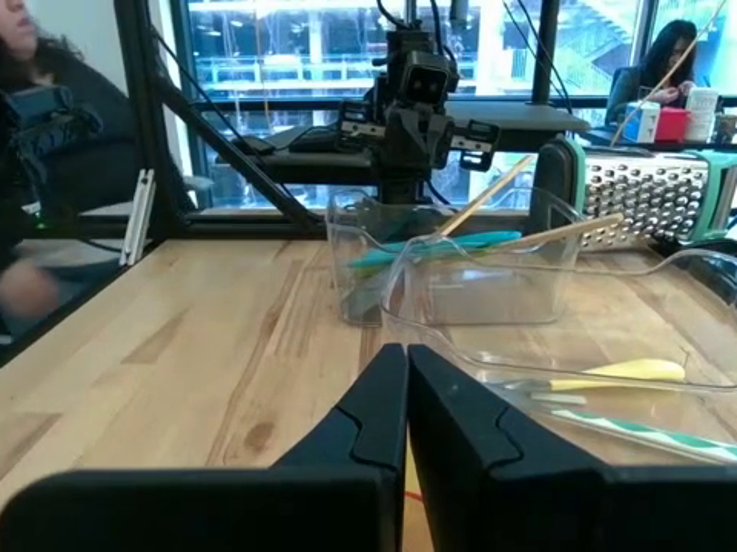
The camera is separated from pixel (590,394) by 15.4 in.
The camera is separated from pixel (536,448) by 2.4 in.
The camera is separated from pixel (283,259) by 26.9 in.
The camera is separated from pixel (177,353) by 18.0 in.
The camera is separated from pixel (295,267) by 25.7 in.
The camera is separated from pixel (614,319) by 20.2 in.
